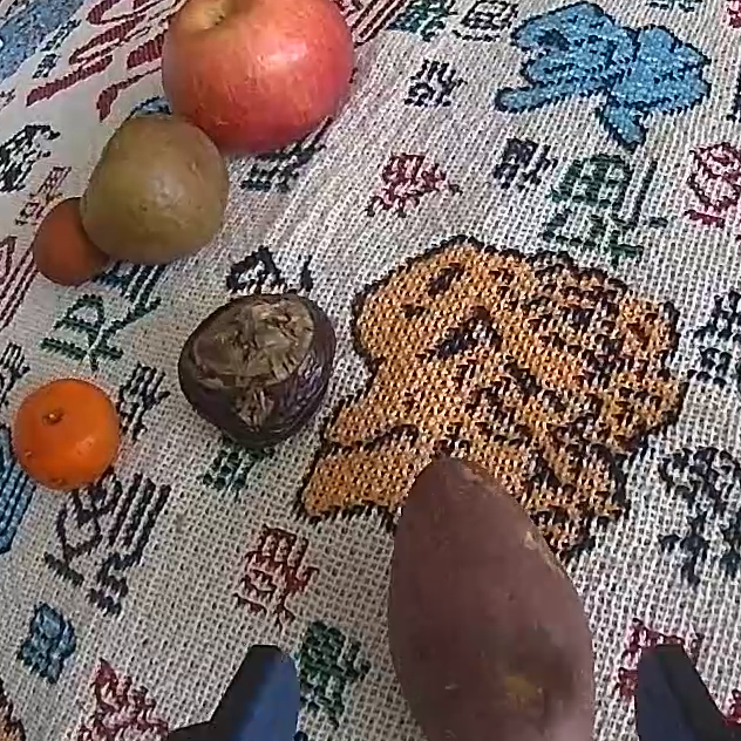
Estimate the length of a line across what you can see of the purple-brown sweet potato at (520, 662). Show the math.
True size ~ 4.1 cm
Edge pixels: (417, 721), (588, 625)
Size in the image = sqrt((588 - 417)**2 + (721 - 625)**2) = 196 px
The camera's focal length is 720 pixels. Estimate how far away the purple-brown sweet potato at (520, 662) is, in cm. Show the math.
Distance = focal length * true size / size in the image = 720 * 4.1 / 196 = 15.1 cm
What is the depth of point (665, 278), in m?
0.20
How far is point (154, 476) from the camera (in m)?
0.21
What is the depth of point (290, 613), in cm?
19.1
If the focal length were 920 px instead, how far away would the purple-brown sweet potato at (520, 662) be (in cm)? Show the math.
Distance = focal length * true size / size in the image = 920 * 4.1 / 196 = 19.2 cm
